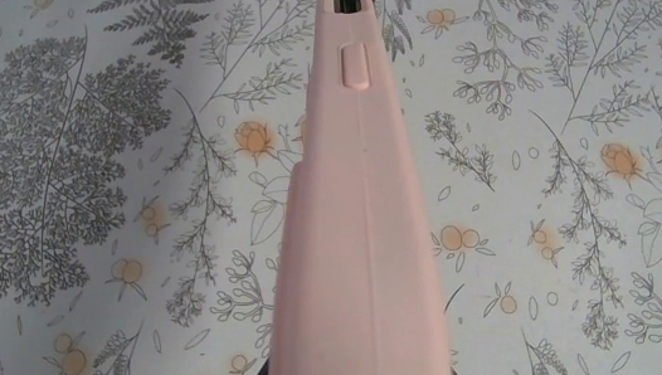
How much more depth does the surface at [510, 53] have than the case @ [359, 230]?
~26.1 cm
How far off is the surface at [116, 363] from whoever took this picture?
~26.1 cm
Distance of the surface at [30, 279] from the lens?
~27.3 cm
